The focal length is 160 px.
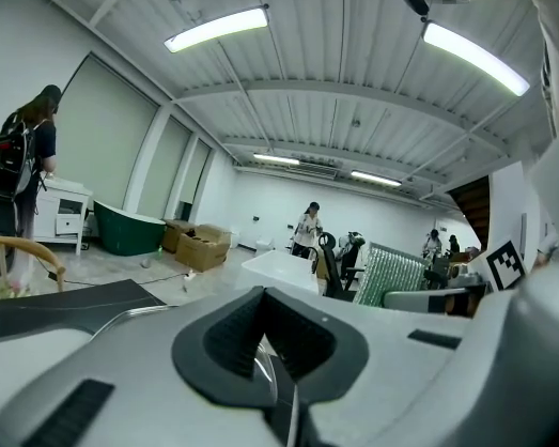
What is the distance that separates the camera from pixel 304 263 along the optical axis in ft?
7.979

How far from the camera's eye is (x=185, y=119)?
8.927 ft

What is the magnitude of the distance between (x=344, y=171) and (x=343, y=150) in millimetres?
968

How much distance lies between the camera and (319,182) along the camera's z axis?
457.3 cm

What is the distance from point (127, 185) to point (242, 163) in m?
3.411

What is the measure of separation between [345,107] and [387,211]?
11.260 ft

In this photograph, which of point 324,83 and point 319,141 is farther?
point 319,141

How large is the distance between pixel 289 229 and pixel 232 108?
11.333 ft

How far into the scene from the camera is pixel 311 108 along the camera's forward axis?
2290mm

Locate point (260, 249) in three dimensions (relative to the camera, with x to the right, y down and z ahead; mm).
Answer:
(-533, 739, 4476)

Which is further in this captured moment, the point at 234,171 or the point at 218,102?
the point at 234,171

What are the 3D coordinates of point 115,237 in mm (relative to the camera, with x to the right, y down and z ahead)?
(-2290, 259, 1630)

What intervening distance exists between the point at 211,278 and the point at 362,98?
3.228 meters

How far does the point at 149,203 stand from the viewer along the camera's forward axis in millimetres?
2649

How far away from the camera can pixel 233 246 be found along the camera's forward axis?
483.7 cm

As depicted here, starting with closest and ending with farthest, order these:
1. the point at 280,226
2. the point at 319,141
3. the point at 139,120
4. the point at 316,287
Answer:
the point at 316,287 → the point at 139,120 → the point at 319,141 → the point at 280,226

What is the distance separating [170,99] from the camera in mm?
2189

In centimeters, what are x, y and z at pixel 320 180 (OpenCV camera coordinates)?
(119.3, -124.6, 454.1)

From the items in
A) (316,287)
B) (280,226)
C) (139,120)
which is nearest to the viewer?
(316,287)

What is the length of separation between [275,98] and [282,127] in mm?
838

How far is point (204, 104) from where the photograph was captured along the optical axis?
2516 mm

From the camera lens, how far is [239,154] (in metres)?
4.532

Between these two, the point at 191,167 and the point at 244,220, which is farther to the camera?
the point at 244,220
